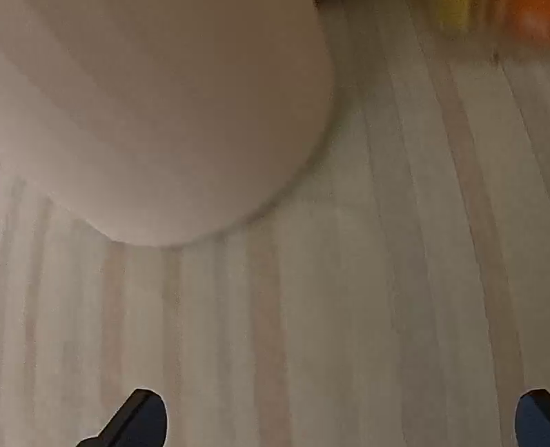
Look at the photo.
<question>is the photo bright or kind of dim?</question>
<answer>kind of dim and soft</answer>
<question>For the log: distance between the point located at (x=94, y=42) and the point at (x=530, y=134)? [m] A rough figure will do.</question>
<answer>It comes to 0.18 meters.</answer>
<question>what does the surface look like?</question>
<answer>pale with beige and brownish stripes</answer>
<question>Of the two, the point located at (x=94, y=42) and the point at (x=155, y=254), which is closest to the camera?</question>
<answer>I'd say the point located at (x=94, y=42).</answer>
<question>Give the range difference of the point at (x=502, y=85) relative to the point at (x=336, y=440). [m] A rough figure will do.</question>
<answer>Approximately 0.04 meters.</answer>
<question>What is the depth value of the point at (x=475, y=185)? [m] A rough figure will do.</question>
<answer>It's about 0.17 meters away.</answer>
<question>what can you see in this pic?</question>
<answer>a big smooth pinkish-beige rounded object, some blurry yellow and orange things at the top right, and two dark gripper tips at the bottom.</answer>
